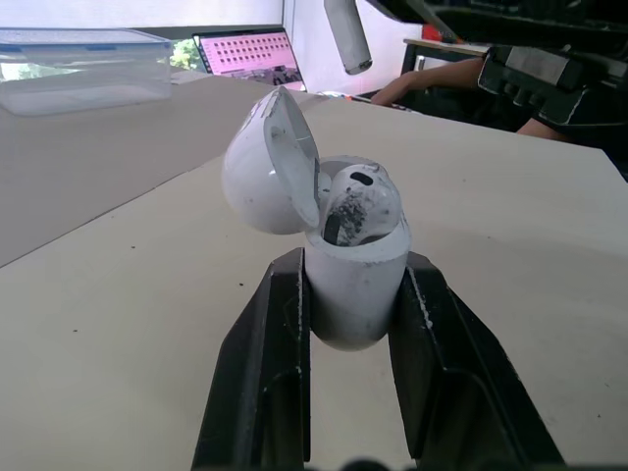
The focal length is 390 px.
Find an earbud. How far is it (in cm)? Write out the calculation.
Location: (363, 213)
Endpoints: (362, 165), (362, 244)
Span in the image = 244 - 165 = 79 px
Actual span ≈ 1.5 cm
Distance from the camera = focal length · actual span / span in the image = 390 · 1.5 / 79 = 7.4 cm
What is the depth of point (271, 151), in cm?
6.1
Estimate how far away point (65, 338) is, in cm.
16.6
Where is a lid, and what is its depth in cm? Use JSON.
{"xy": [271, 169], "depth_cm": 5.9}
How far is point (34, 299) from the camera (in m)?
0.184
